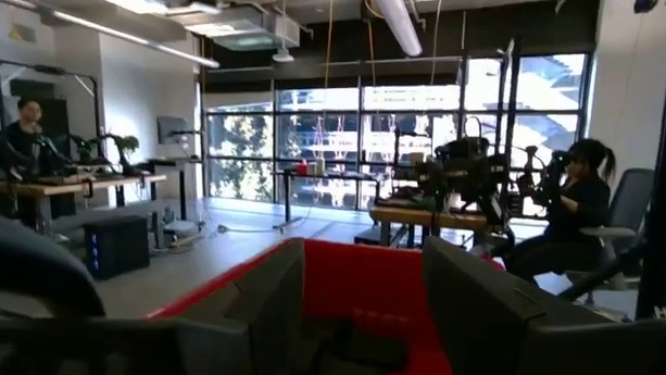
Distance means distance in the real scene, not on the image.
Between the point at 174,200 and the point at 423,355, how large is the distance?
14.708 ft

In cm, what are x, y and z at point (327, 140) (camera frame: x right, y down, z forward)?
(-8.5, -70.2, 532.1)

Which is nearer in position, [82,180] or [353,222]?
[82,180]

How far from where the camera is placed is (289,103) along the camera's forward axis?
550.5 cm

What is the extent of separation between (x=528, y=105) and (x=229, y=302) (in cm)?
505.3

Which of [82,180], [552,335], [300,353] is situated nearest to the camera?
[552,335]

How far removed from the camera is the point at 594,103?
12.398 feet

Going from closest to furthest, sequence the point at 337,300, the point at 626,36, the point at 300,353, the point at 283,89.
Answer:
the point at 300,353 < the point at 337,300 < the point at 626,36 < the point at 283,89

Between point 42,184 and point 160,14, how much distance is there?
2641mm

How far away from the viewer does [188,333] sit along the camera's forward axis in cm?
3.8

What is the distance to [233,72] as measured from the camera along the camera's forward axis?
573.1 centimetres

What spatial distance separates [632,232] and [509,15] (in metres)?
3.34

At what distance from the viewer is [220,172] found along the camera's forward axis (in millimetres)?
5796

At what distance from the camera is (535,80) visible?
4.32m

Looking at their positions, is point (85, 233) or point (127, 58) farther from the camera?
point (127, 58)

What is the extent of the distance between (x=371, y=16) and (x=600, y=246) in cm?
411.2

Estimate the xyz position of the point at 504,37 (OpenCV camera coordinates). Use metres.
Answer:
(2.142, -1.873, 4.386)

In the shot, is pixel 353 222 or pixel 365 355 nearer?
pixel 365 355

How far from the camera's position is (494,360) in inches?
2.64

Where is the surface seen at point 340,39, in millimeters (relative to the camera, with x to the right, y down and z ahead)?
(110, -2202, 5260)

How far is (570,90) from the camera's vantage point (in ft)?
13.63

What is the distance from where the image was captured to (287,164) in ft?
17.95

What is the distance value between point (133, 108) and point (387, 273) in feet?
15.45
